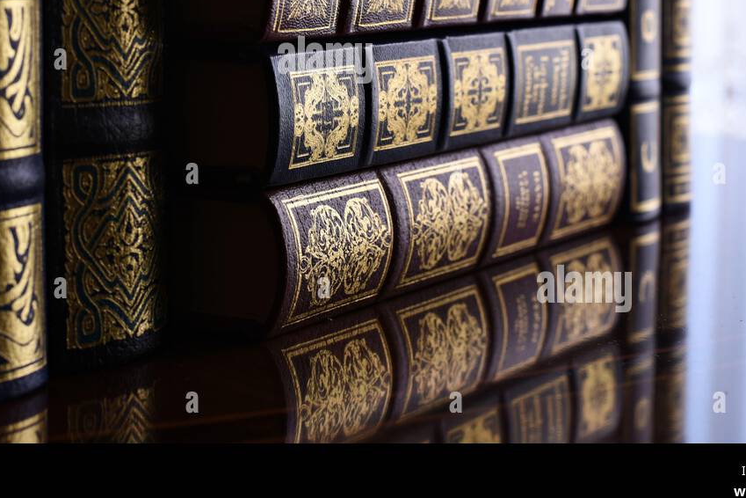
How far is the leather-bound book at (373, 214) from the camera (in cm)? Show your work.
Opposite edges: (178, 270), (625, 188)
Real size: about 14.0 cm
Size in pixels = sqrt((625 - 178)^2 + (270 - 188)^2) = 454 px
Focal length: about 1240 px
Depth = focal length * real size / size in pixels = 1240 * 14.0 / 454 = 38.2 cm
